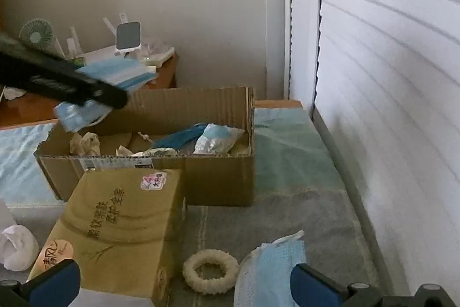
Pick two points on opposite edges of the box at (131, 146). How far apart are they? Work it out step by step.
True size ~ 24.3 cm
Endpoints: (38, 146), (252, 146)
Size in pixels = 252 - 38 = 214 px
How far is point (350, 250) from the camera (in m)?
0.261
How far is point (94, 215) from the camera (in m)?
0.251
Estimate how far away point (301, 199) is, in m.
0.314
